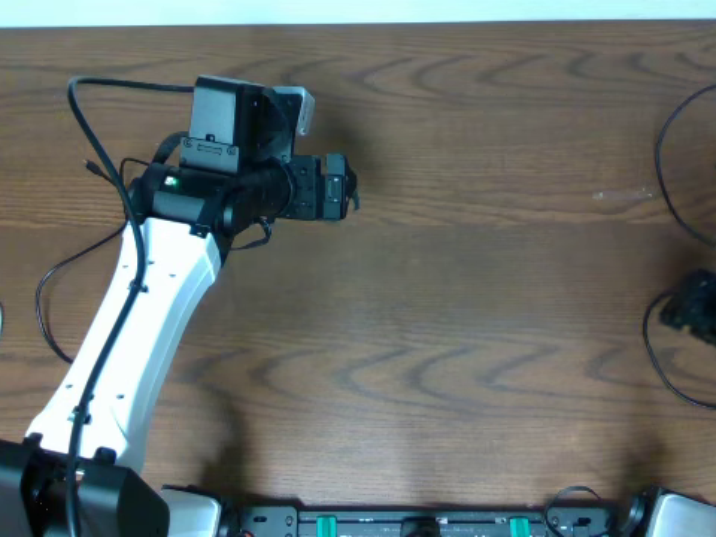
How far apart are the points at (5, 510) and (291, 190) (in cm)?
37.0
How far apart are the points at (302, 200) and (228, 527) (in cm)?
34.5
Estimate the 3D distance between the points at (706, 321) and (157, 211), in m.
0.568
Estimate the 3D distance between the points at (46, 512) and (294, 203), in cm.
35.3
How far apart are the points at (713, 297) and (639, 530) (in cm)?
25.3
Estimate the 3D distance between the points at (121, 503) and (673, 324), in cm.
60.1
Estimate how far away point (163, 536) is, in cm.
48.6
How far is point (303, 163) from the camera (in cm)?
66.7
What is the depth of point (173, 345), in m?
0.493
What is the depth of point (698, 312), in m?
0.725
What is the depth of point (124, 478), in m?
0.401
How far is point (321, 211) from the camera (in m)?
0.692
